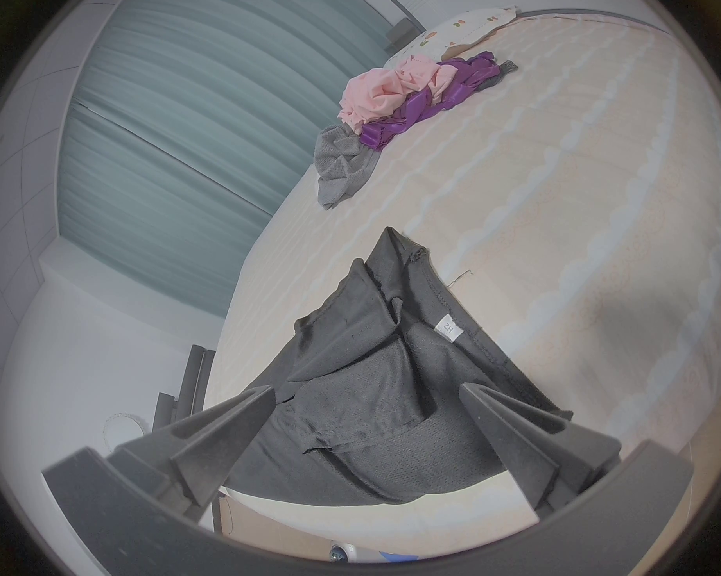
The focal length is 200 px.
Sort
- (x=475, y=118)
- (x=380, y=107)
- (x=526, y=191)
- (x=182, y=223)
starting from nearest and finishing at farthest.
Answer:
(x=526, y=191) < (x=475, y=118) < (x=380, y=107) < (x=182, y=223)

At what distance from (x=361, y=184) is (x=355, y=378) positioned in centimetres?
33.2

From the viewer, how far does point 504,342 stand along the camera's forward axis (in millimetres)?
104

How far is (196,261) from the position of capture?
5.696ft

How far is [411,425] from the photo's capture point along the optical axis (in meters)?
0.116

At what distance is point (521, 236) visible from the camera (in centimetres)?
12.0

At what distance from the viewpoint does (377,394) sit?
0.475ft

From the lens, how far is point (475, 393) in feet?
0.252

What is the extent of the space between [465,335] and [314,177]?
81.2 centimetres

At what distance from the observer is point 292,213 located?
72.1 centimetres

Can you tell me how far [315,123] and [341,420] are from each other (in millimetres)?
1671

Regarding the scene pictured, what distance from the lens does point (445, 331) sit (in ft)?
0.446

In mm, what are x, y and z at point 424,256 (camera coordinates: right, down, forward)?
(58, -28, 178)

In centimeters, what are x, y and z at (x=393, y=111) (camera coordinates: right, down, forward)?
(6.7, -35.8, 32.7)

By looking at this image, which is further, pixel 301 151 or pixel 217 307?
pixel 217 307

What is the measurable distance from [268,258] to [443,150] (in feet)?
2.095

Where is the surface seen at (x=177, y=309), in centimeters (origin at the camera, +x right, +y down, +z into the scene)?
(-225.9, 26.7, 195.9)

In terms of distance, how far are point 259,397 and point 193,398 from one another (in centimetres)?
240.1

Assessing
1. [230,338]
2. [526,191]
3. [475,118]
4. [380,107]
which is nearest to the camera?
[526,191]

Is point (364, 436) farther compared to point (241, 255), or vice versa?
point (241, 255)

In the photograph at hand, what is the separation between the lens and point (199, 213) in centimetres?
142.1

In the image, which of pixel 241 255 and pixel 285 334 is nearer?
pixel 285 334

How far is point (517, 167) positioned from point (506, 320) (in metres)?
0.142
